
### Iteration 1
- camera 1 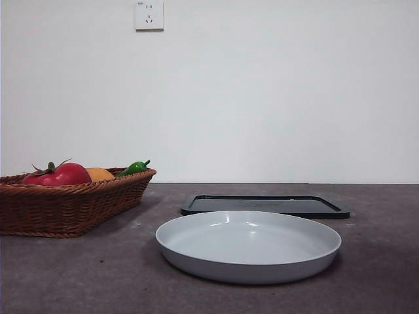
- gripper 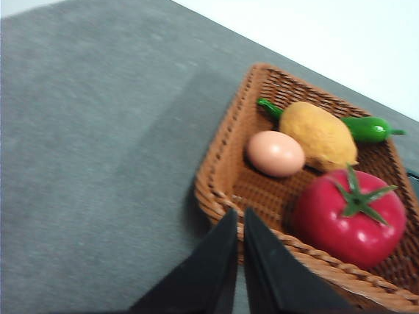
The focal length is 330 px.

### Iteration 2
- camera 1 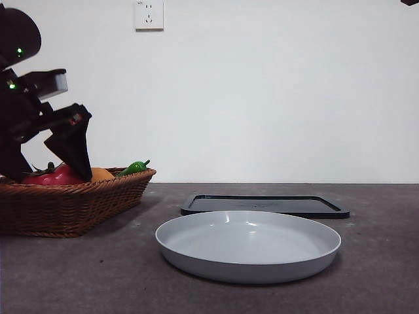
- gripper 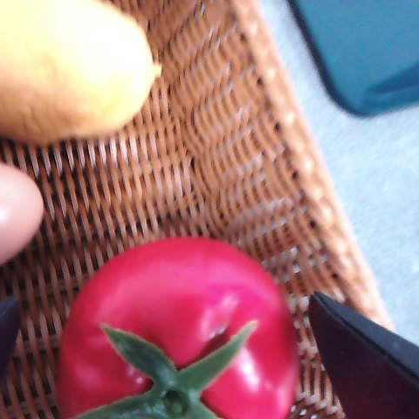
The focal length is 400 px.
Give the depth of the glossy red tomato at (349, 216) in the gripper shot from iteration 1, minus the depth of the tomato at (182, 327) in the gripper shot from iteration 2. 12.2 centimetres
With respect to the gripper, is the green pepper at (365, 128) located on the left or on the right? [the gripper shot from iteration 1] right
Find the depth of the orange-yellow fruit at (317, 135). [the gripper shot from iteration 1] 34.5 centimetres
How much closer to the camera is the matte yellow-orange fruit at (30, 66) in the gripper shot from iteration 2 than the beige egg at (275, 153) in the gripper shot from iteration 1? 16.8 centimetres
